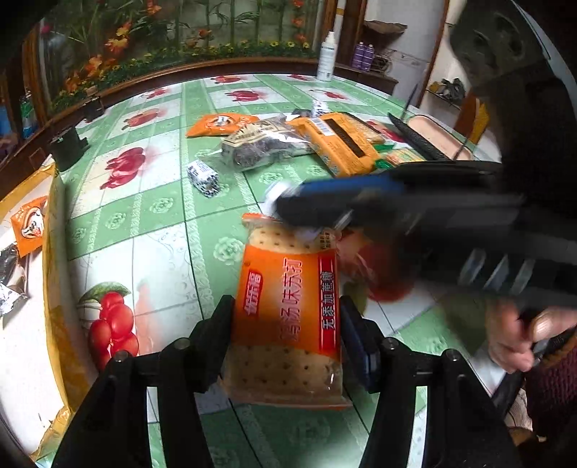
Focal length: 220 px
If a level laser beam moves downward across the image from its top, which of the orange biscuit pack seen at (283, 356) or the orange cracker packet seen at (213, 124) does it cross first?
The orange cracker packet
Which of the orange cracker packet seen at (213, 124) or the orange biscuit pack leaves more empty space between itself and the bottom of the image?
The orange cracker packet
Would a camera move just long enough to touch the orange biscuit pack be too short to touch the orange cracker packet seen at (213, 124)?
Yes
